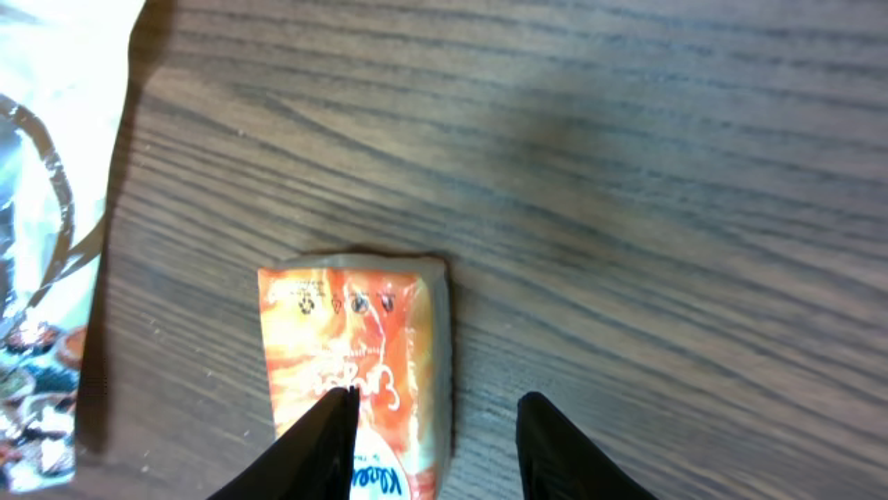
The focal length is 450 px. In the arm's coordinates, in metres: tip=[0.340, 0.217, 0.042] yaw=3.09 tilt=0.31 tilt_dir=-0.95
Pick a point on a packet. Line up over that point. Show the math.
Packet: pixel (353, 307)
Going straight down, the gripper lands at: (471, 331)
Error right in the picture ≈ -0.030 m
Error up in the picture ≈ 0.013 m
Picture right, in the arm's axes = (cos(yaw), sin(yaw)) = (cos(3.09), sin(3.09)) = (-0.999, 0.052)
Picture up, in the arm's axes = (-sin(yaw), cos(yaw)) = (-0.052, -0.999)
Move = error right * picture right + error up * picture up = -0.030 * (-0.999, 0.052) + 0.013 * (-0.052, -0.999) = (0.029, -0.015) m
Goal = tip + move = (0.340, 0.217) + (0.029, -0.015) = (0.369, 0.202) m
Distance to move = sqrt(0.029^2 + (-0.015)^2) = 0.033 m
Already lined up (within 0.02 m)? 0.033 >= 0.02, so no
